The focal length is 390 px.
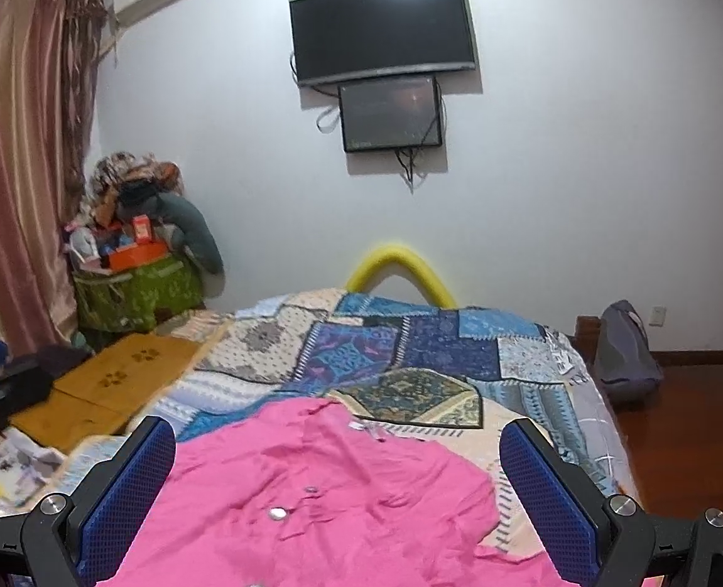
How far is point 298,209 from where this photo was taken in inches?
67.53

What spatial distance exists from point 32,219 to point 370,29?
1.813 meters

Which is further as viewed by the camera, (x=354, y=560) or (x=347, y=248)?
(x=347, y=248)

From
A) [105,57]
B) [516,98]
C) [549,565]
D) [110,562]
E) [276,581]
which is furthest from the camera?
[105,57]

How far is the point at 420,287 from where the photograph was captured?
5.469 feet

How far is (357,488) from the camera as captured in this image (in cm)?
38.6

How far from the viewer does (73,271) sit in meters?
1.617

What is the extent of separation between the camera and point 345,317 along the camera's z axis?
0.929 meters

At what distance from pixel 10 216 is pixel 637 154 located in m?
2.805

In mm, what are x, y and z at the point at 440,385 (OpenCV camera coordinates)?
(120, 138, 570)

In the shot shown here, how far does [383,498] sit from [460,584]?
5.04 inches

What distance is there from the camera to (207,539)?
27.9cm

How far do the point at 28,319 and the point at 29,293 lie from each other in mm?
123

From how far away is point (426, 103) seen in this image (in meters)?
1.362

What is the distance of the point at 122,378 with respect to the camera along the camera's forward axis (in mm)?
812

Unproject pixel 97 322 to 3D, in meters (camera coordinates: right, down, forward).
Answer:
(-1.317, 0.129, 1.619)

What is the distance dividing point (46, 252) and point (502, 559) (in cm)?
216.2

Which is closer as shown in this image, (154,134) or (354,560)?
(354,560)

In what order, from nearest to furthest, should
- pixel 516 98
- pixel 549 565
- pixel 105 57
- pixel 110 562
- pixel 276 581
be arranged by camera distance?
pixel 110 562 < pixel 276 581 < pixel 549 565 < pixel 516 98 < pixel 105 57

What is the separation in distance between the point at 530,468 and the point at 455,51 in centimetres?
157.1

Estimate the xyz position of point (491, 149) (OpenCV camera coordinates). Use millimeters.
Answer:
(528, -581, 1431)

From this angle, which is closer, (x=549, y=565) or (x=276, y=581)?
(x=276, y=581)

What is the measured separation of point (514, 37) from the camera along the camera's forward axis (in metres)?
1.246
